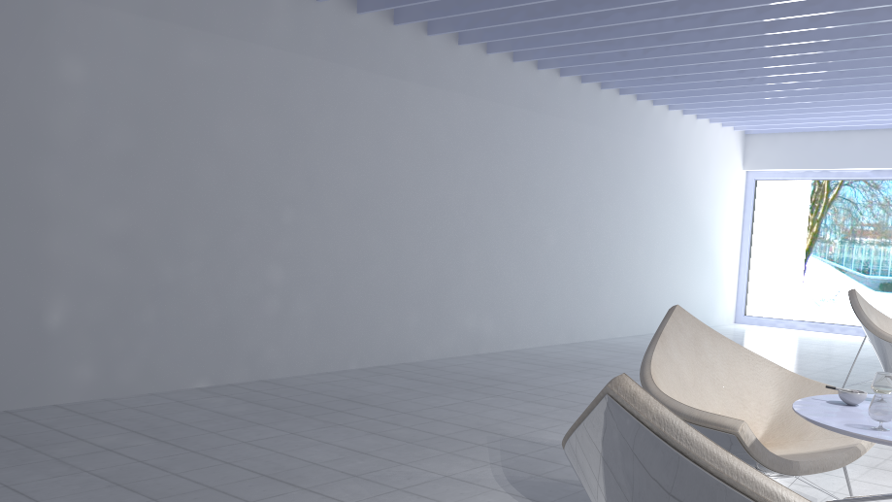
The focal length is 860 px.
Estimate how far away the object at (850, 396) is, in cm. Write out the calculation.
Opposite edges: (837, 393), (866, 396)
Actual size ≈ 8.8 cm
Size in pixels = sqrt((866 - 837)^2 + (396 - 393)^2) = 29 px
Distance = focal length * actual size / size in pixels = 860 * 8.8 / 29 = 261.0 cm
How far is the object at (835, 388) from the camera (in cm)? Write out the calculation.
Opposite edges: (825, 386), (862, 392)
Actual size ≈ 11.6 cm
Size in pixels = sqrt((862 - 825)^2 + (392 - 386)^2) = 37 px
Distance = focal length * actual size / size in pixels = 860 * 11.6 / 37 = 269.6 cm
